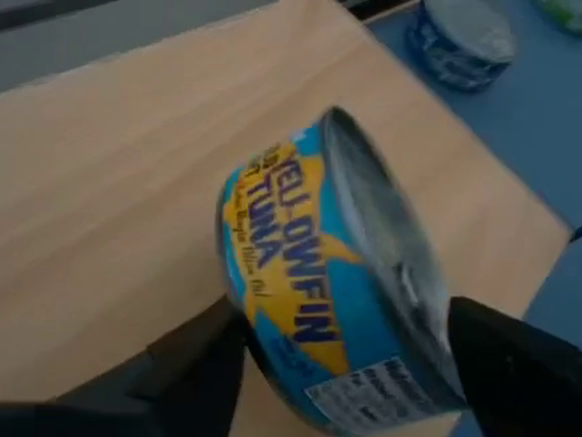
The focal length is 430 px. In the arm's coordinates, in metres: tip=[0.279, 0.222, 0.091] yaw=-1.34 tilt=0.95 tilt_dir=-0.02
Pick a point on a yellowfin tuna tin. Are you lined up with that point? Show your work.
Yellowfin tuna tin: at (332, 272)
Spot straight below the gripper: (354, 318)
Error right in the image ≈ -0.016 m
Error up in the image ≈ -0.003 m
Image right, in the arm's axes = (cos(yaw), sin(yaw)) = (cos(-1.34), sin(-1.34)) = (0.229, -0.973)
Image up, in the arm's axes = (-sin(yaw), cos(yaw)) = (0.973, 0.229)
Move = error right × image right + error up × image up = -0.016 × (0.229, -0.973) + (-0.003) × (0.973, 0.229) = (-0.007, 0.015) m
Goal = tip + move = (0.279, 0.222) + (-0.007, 0.015) = (0.272, 0.237) m
Distance to move = √((-0.007)² + 0.015²) = 0.017 m
Lined up (within 0.02 m)? 0.017 < 0.02, so yes
